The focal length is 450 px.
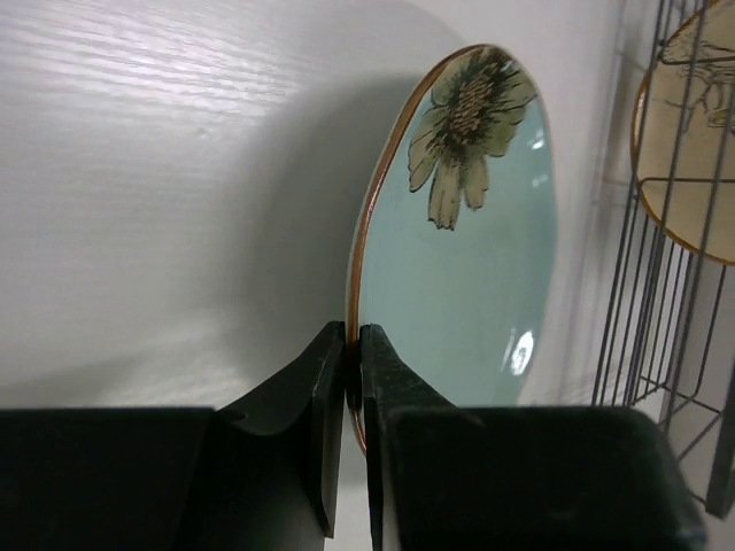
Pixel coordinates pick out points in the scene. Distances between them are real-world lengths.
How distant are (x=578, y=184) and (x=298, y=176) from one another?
23.3cm

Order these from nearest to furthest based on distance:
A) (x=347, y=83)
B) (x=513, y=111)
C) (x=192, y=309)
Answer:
(x=192, y=309)
(x=347, y=83)
(x=513, y=111)

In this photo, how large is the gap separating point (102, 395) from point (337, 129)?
0.12m

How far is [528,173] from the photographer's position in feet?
0.78

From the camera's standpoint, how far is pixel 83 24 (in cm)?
11.6

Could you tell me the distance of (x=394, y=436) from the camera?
0.03 meters

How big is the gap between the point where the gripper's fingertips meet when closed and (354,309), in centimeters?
1.3

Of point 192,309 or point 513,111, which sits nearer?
point 192,309

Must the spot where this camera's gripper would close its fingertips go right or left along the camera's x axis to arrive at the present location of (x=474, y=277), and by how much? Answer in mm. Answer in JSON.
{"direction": "right", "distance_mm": 59}

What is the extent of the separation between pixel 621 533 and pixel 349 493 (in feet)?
0.67

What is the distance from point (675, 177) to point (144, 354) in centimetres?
35.4

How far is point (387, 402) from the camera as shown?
0.268ft

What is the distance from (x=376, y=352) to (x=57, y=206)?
0.306 feet

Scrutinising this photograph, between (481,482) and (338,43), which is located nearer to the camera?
(481,482)

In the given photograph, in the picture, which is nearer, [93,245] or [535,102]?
[93,245]

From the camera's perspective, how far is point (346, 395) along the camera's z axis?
0.435 feet

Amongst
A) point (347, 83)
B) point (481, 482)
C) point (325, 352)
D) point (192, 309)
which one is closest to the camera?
point (481, 482)

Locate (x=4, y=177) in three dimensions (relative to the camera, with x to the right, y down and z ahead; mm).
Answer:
(-91, -26, 111)

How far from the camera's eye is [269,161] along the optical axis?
157 mm

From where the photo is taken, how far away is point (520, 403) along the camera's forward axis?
31.1 cm

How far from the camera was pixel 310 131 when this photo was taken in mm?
166

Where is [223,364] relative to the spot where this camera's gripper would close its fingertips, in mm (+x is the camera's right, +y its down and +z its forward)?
(-46, 13, 9)

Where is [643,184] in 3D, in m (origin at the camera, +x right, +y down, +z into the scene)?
(0.202, -0.073, 0.330)

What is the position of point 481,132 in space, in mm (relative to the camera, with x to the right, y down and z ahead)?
(50, -68, 203)

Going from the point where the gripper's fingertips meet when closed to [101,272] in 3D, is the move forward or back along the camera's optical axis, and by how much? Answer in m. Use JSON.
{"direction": "back", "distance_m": 0.021}

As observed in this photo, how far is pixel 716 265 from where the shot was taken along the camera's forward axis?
57.1 cm
